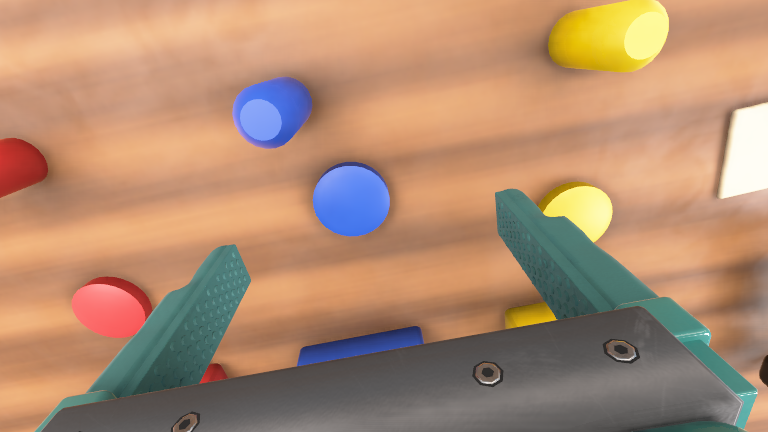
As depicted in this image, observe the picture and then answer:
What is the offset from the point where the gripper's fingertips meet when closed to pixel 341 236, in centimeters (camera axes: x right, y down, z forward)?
(-1.9, 0.3, 6.8)

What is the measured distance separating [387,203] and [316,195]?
0.04m

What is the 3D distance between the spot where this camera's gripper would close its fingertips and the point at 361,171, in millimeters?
54

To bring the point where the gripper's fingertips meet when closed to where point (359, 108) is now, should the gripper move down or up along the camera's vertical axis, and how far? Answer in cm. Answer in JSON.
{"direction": "up", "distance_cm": 6.7}

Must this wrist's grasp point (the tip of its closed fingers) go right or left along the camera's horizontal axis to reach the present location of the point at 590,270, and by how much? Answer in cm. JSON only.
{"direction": "right", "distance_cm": 6.0}

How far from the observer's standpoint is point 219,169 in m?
0.20

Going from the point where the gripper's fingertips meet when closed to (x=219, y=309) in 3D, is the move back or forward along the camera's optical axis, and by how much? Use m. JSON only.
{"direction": "back", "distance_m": 0.024}

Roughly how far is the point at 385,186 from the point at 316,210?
0.138 ft

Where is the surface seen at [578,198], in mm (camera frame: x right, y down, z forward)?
(113, -10, 205)

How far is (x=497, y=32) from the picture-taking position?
0.17 m

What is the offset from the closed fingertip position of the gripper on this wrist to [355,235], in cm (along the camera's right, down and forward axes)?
(-1.0, 0.2, 5.9)

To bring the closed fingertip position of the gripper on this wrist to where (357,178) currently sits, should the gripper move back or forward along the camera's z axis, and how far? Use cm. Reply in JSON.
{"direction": "forward", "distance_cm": 4.2}

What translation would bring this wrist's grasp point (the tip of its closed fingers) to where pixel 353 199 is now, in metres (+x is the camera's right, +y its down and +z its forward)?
(-0.010, -0.019, 0.047)

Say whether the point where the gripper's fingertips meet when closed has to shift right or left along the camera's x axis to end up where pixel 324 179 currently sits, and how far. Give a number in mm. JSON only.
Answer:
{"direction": "left", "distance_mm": 26}

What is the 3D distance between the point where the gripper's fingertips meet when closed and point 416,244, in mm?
79

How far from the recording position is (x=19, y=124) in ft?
0.60

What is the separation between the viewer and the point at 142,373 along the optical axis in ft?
0.30

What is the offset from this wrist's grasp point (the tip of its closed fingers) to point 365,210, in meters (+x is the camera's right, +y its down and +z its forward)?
(-0.004, -0.013, 0.050)

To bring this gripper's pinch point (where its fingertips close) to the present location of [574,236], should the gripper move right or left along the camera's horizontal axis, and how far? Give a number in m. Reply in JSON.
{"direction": "right", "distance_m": 0.064}

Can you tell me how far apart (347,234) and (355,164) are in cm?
4.3
